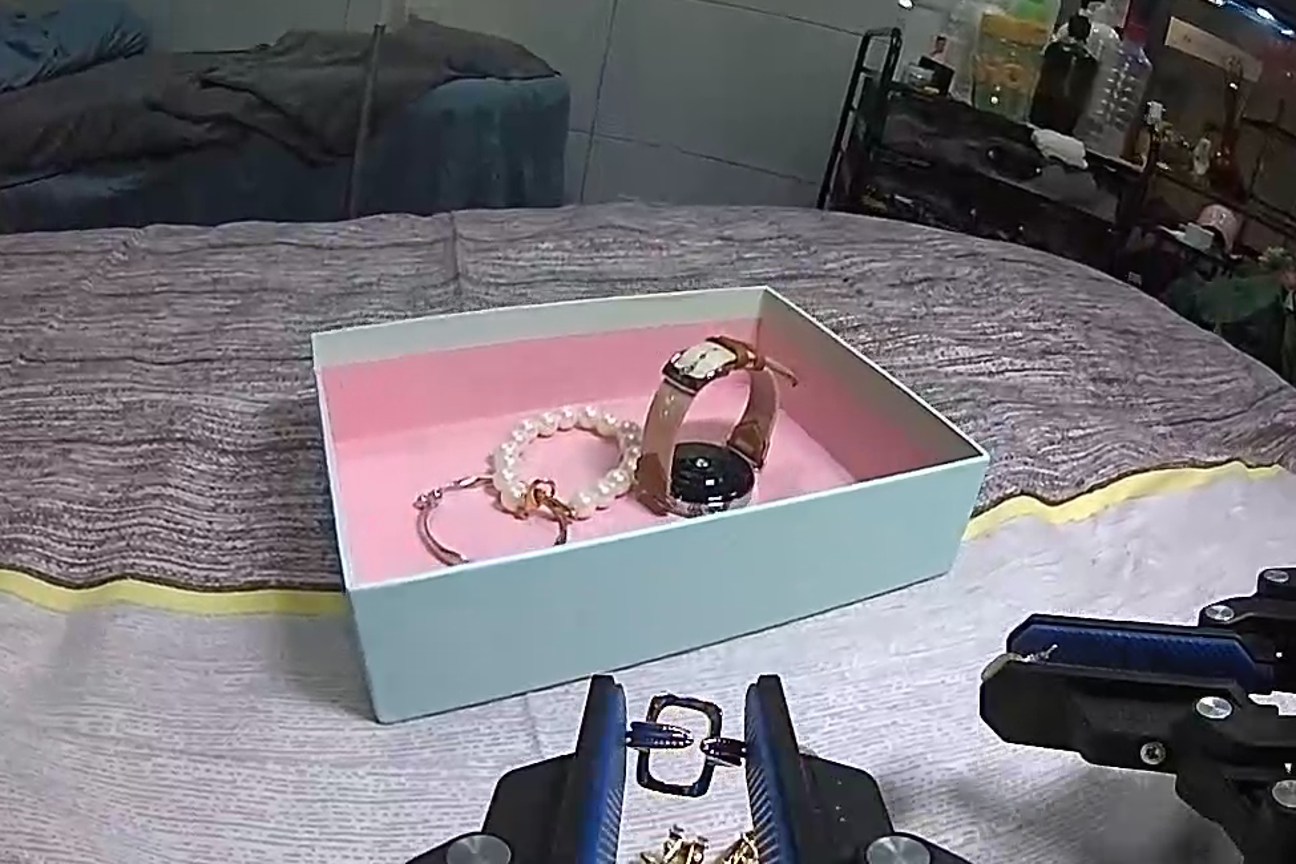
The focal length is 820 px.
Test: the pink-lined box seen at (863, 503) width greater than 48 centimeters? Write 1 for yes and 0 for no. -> 0
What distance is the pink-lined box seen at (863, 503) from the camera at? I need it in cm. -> Around 23.4 centimeters
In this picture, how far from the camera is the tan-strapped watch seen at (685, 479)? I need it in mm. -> Around 298 millimeters
